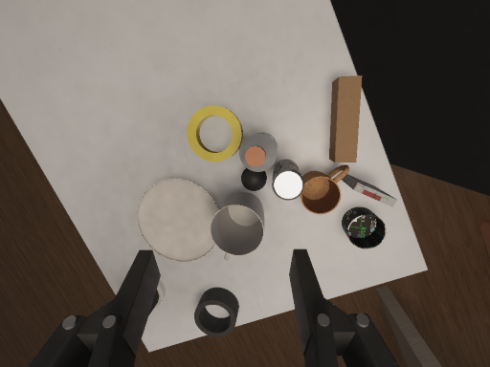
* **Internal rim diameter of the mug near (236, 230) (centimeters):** 9.5 cm
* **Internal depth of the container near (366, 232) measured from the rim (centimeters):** 4.5 cm
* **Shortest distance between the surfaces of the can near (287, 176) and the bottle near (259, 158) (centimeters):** 1.3 cm
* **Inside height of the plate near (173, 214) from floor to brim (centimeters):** 1.2 cm
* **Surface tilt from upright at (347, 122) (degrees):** 90 deg
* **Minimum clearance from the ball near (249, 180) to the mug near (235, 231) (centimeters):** 1.0 cm
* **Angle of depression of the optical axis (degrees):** 75 deg
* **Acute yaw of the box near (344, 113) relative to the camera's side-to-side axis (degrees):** 88 deg
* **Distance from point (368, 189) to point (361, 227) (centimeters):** 14.4 cm
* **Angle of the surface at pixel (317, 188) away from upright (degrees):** 90 deg
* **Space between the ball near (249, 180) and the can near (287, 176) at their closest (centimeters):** 1.4 cm
